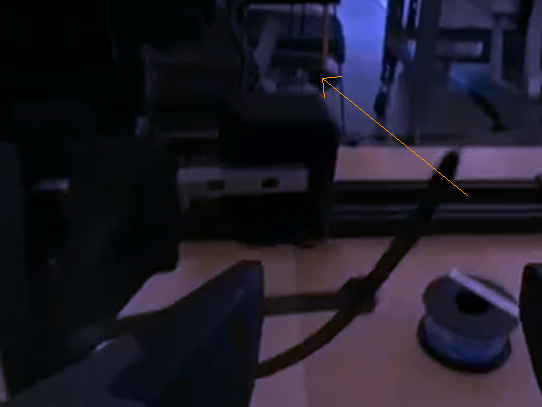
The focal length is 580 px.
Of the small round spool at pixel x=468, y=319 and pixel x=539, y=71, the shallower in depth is the small round spool at pixel x=468, y=319.
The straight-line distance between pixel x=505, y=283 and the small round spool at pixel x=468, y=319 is 4.1 in.
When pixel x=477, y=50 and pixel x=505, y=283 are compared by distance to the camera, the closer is pixel x=505, y=283.
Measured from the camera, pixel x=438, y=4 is 91.7 in away.
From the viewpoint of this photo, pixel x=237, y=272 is 4.0 in away.
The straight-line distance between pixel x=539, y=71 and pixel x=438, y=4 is 21.1 in.
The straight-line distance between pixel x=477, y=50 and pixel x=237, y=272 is 126.9 in.
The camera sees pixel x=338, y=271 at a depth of 18.8 in.
